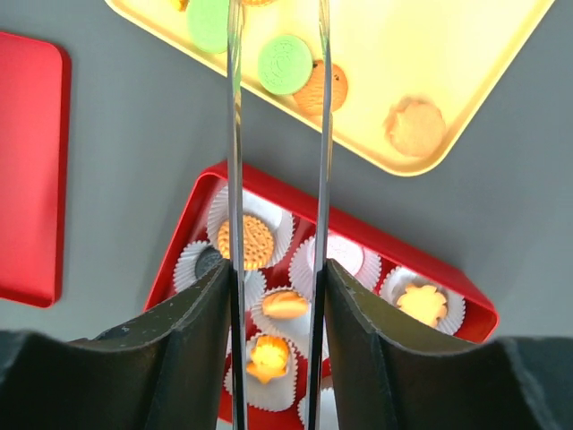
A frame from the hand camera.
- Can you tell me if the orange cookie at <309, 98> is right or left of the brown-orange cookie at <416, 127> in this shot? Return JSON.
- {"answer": "left"}
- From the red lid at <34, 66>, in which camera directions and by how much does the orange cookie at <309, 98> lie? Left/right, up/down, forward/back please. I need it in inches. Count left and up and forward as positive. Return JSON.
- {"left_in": -9.1, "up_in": -1.3, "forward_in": -0.7}
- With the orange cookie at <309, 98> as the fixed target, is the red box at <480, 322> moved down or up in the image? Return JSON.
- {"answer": "up"}
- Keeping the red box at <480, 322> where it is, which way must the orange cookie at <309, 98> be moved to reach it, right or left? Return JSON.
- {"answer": "right"}
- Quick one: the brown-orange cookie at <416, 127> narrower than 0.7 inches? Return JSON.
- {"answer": false}
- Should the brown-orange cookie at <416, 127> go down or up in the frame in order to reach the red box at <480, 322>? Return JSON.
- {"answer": "down"}
